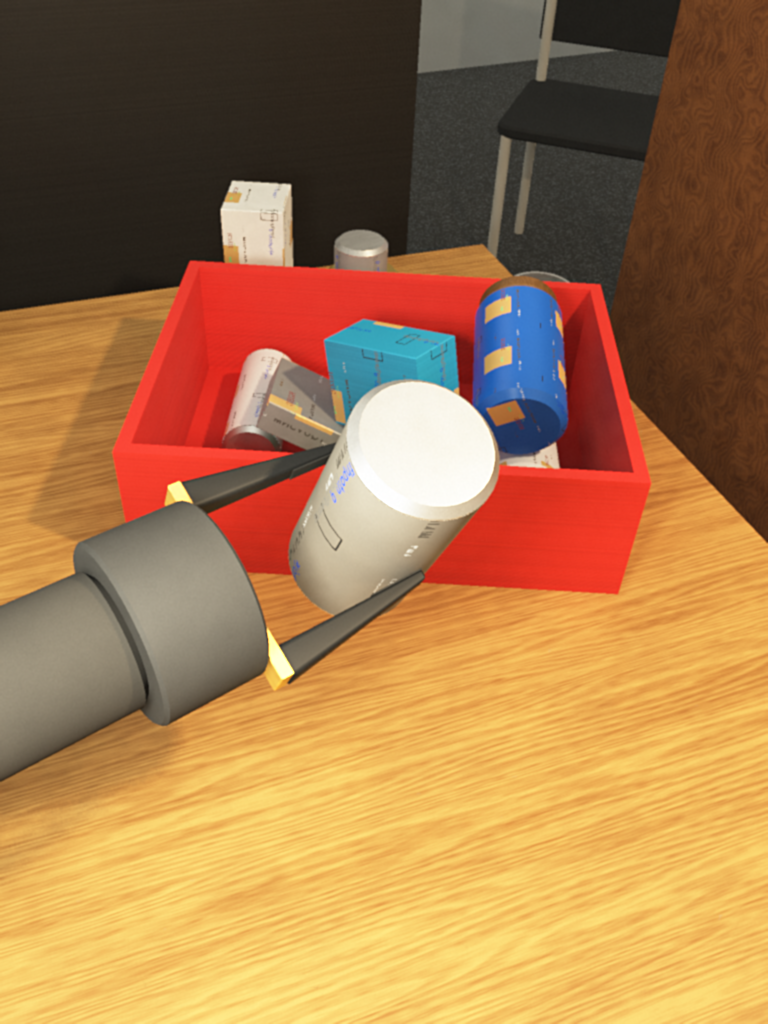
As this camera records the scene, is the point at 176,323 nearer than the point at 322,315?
Yes

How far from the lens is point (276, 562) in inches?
30.74

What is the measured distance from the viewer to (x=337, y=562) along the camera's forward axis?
428mm

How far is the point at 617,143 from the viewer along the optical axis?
7.777ft

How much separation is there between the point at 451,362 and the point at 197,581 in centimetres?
46.3

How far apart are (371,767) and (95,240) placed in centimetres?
97.0

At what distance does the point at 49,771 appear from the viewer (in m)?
0.645

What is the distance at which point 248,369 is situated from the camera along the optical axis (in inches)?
36.22

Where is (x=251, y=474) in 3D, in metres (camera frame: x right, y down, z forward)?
(-0.058, -0.016, 0.421)

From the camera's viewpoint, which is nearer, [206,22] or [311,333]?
[311,333]

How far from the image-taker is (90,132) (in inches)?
49.23

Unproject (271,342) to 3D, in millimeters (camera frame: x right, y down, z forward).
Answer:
(-115, -173, 979)

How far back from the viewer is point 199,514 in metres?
0.373

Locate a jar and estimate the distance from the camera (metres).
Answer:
(520,365), 0.765 metres

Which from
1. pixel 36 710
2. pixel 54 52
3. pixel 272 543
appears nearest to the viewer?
pixel 36 710

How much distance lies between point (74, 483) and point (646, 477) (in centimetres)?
49.8

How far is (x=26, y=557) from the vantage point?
2.600 ft

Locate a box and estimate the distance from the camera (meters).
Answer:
(299, 407), 0.824 meters

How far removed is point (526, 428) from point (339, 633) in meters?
0.417
